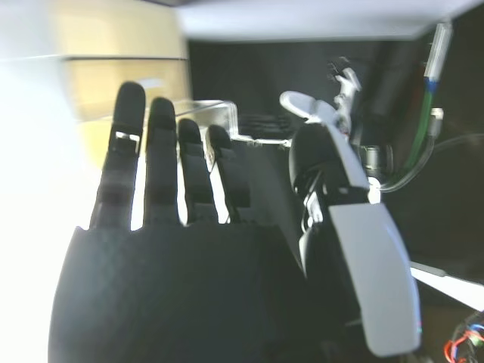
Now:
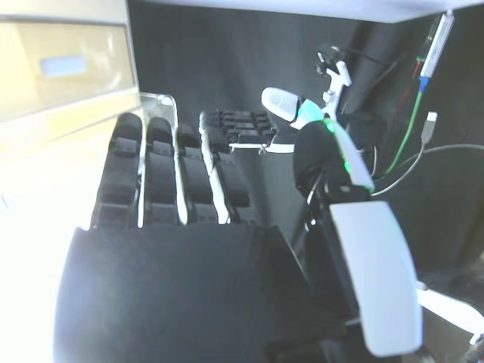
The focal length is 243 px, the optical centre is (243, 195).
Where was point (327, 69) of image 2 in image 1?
[337, 76]
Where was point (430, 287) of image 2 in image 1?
[450, 274]
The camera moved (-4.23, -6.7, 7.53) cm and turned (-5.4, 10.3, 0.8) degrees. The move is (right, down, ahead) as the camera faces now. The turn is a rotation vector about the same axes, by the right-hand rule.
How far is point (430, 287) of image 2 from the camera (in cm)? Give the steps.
In image 1: (450, 274)
Lens distortion: too large to triangulate
Depth by eye ≈ 41.4 cm
